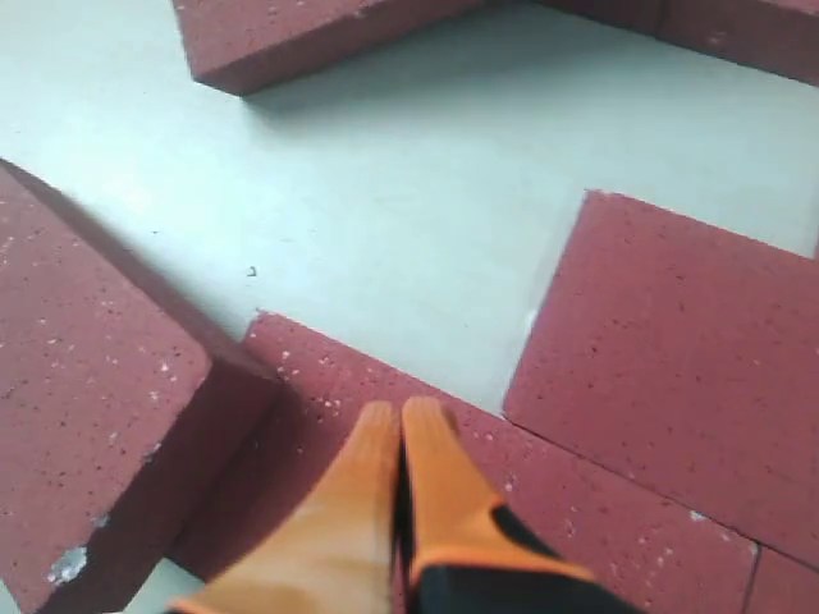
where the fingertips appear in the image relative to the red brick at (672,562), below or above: Above.
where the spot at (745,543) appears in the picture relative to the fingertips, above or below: Below.
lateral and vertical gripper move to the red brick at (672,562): 0.107 m right and 0.122 m down.
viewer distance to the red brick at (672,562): 0.253 m.
